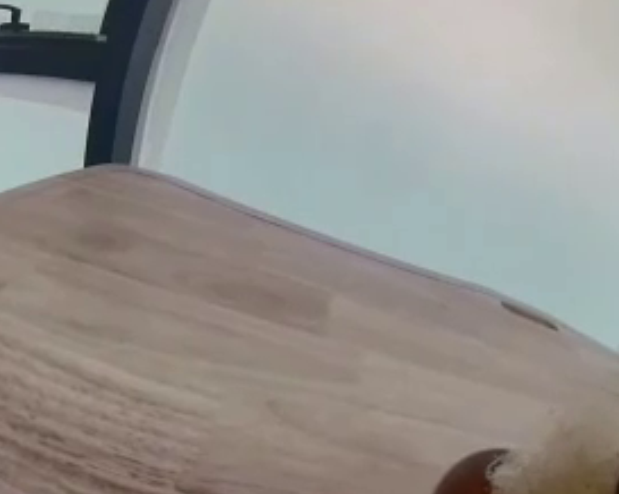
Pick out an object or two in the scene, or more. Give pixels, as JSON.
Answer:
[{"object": "sponge", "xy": [565, 483]}]

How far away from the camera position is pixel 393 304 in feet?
1.074

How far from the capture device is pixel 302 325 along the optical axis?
0.252 metres

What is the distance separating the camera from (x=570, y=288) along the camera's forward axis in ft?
2.510

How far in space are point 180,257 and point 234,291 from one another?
0.064 metres

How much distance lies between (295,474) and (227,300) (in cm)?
14.8

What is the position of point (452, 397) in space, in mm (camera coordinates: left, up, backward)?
(-98, -104, -208)

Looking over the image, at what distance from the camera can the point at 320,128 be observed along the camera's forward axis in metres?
0.773

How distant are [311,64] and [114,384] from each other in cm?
73.3

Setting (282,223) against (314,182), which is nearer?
(282,223)

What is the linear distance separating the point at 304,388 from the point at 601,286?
3.246 ft

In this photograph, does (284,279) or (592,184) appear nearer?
(284,279)

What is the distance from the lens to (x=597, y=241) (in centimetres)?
71.6

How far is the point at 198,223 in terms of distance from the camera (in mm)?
384

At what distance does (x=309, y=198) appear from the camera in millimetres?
822

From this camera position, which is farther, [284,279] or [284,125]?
[284,125]

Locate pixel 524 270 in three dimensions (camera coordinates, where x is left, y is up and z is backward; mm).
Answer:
(-549, -34, -779)

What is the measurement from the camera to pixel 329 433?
0.159m
